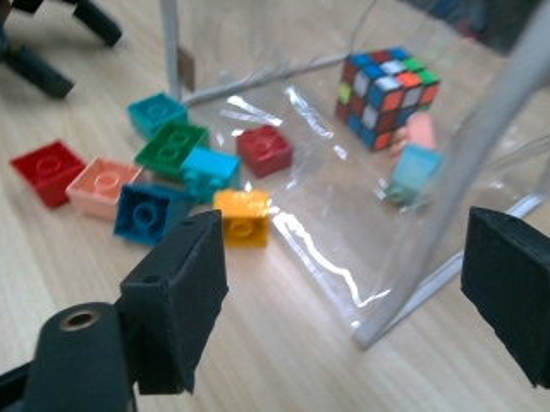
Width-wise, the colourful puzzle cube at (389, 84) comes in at 75 mm.
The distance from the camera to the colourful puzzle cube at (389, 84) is 272 mm.
